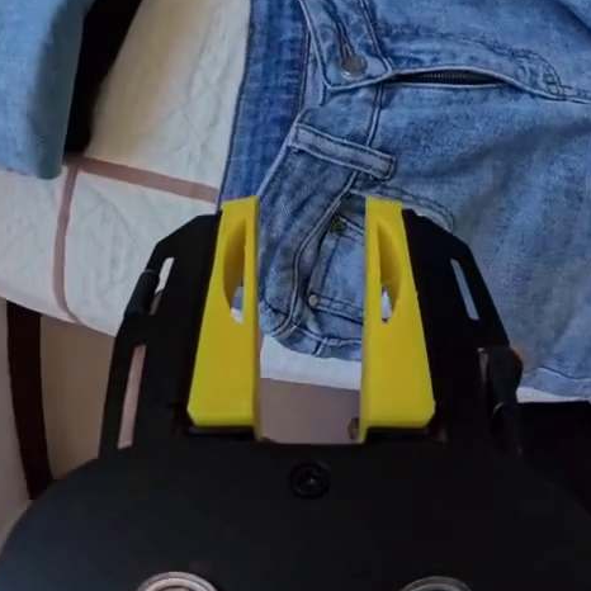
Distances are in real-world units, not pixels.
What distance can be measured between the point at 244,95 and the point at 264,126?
0.02 m

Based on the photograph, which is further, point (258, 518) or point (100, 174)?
point (100, 174)

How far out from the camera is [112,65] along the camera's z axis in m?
0.16

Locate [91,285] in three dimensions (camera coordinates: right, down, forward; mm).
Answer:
(-117, -1, 189)

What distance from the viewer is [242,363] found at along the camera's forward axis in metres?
0.08

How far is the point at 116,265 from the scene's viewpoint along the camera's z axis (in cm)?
18.3

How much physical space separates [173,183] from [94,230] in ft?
0.18

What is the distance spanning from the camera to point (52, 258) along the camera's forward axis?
0.618ft

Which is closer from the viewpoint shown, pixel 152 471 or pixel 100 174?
pixel 152 471

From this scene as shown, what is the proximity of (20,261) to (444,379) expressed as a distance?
0.24m

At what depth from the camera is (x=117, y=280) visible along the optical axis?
7.30 inches

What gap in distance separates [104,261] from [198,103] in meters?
0.10

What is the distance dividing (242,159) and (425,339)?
124 mm

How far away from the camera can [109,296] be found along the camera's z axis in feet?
0.62

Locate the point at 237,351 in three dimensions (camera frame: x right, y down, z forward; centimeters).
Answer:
(-1.3, 1.3, 7.9)

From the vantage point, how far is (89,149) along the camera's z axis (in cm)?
17.0

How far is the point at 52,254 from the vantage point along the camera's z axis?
0.19 meters

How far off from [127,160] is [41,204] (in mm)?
70

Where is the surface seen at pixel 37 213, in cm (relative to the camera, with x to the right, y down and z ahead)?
(-16.0, -4.2, 18.3)

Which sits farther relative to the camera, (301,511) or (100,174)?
(100,174)

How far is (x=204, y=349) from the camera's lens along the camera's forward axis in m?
0.08
